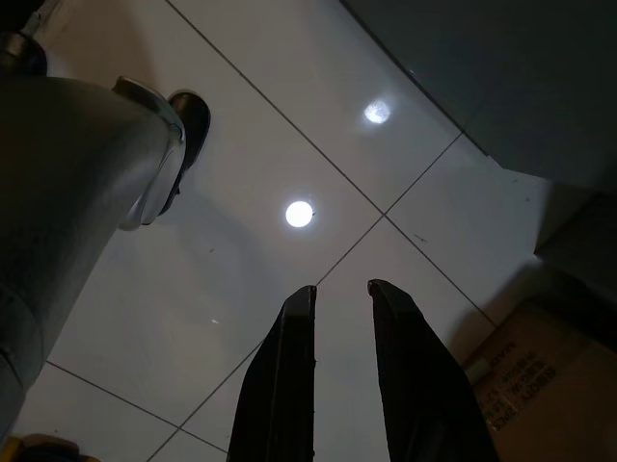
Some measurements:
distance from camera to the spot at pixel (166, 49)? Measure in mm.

Approx. 547 millimeters.

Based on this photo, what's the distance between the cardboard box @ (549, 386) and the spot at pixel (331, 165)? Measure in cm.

Approx. 49.8 centimeters.

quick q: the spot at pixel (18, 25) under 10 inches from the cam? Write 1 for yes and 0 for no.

0

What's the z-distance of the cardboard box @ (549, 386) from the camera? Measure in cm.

Approx. 62.1 centimeters.

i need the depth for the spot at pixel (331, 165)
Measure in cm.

Approx. 63.0 centimeters.

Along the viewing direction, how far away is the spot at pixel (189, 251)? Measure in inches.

Approx. 24.8 inches.

